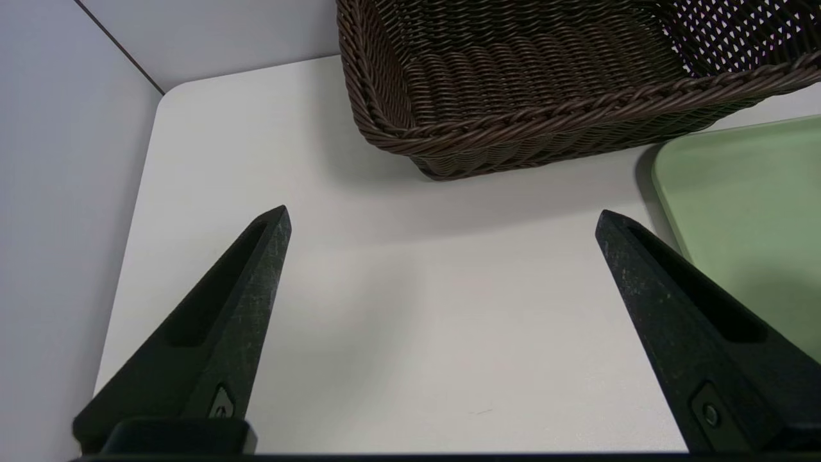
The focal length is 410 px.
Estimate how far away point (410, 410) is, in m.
0.27
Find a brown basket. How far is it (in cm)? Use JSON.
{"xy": [500, 85], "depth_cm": 35.3}
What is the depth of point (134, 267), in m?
0.34
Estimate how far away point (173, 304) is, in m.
0.32
